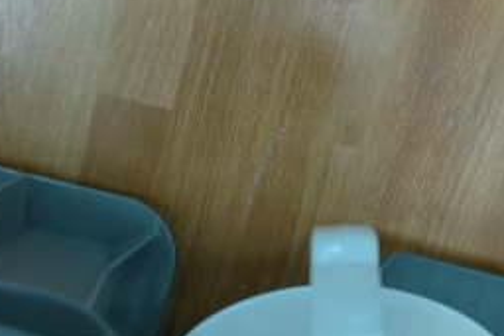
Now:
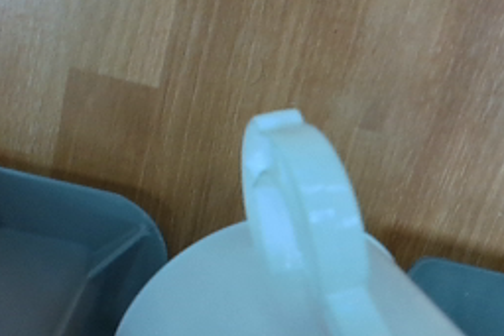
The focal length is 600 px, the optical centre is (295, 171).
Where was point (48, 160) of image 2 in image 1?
[75, 172]
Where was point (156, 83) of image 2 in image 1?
[170, 106]
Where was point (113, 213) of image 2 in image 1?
[131, 214]
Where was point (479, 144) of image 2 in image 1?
[442, 158]
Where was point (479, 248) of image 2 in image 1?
[445, 250]
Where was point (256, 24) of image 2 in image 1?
[254, 57]
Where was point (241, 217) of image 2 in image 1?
[239, 222]
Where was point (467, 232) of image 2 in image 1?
[435, 236]
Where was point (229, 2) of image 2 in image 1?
[232, 39]
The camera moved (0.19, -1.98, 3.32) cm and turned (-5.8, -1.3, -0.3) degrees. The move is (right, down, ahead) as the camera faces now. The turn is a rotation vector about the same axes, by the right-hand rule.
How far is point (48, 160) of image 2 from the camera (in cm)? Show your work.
Same point in image 1: (75, 172)
Lens distortion: small
Corrected for the turn = (75, 172) rotated by (5.8, 1.3, 0.3) degrees = (89, 110)
Parallax in y = 110 − 160 = -50 px
Pixels from centre = 110 − 171 = -61 px
Depth = (focal length × move down − pixels from centre × move ahead) ÷ parallax = (600 × (-1.98) − (-61) × 3.32) ÷ (-50) = (-1188 − (-202.52)) ÷ (-50) = -985.48 ÷ (-50) = 19.7 cm
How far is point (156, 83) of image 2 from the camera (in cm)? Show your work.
Same point in image 1: (170, 106)
Lens distortion: small
Corrected for the turn = (170, 106) rotated by (5.8, 1.3, 0.3) degrees = (183, 43)
Parallax in y = 43 − 83 = -40 px
Pixels from centre = 43 − 171 = -128 px
Depth = (focal length × move down − pixels from centre × move ahead) ÷ parallax = (600 × (-1.98) − (-128) × 3.32) ÷ (-40) = (-1188 − (-424.96)) ÷ (-40) = -763.04 ÷ (-40) = 19.1 cm
